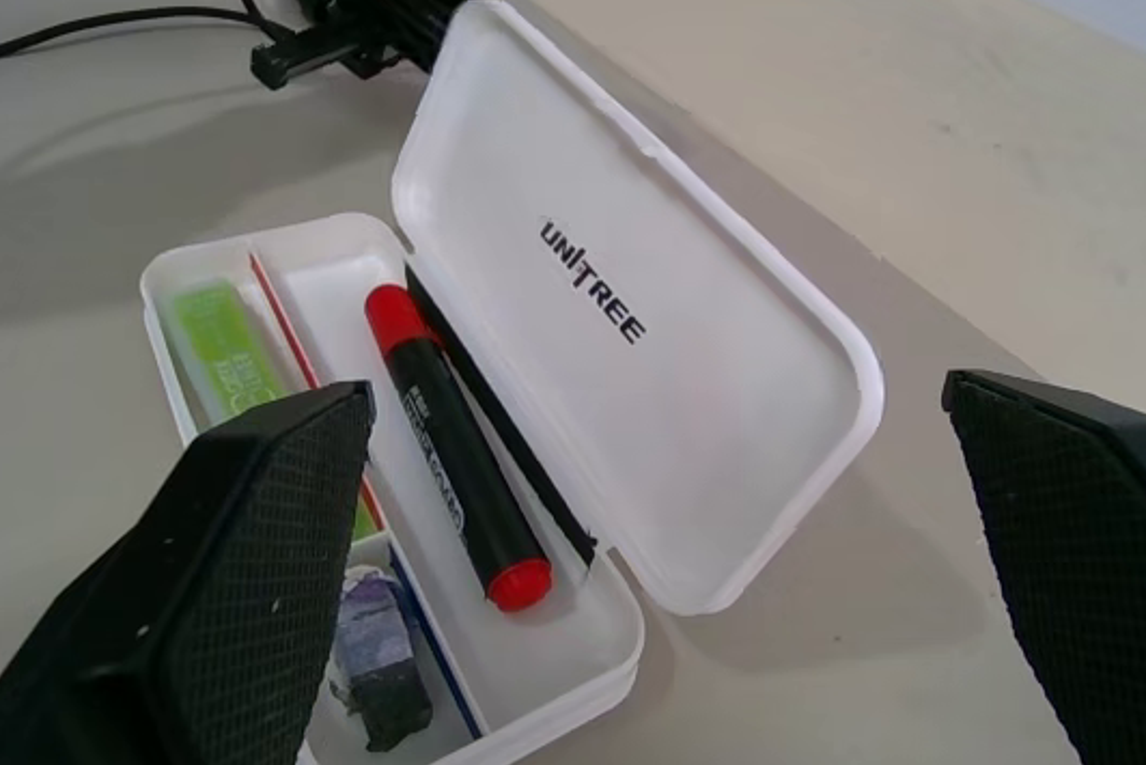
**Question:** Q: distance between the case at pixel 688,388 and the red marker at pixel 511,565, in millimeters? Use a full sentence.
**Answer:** The straight-line distance between the case at pixel 688,388 and the red marker at pixel 511,565 is 67 millimeters.

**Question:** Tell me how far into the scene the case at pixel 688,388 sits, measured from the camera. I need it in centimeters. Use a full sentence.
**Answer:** From the viewpoint of this photo, the case at pixel 688,388 is 21 centimeters away.

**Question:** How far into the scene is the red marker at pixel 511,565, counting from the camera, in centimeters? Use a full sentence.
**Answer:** The distance from the camera to the red marker at pixel 511,565 is 22 centimeters.

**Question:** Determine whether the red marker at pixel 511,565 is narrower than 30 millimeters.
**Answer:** yep

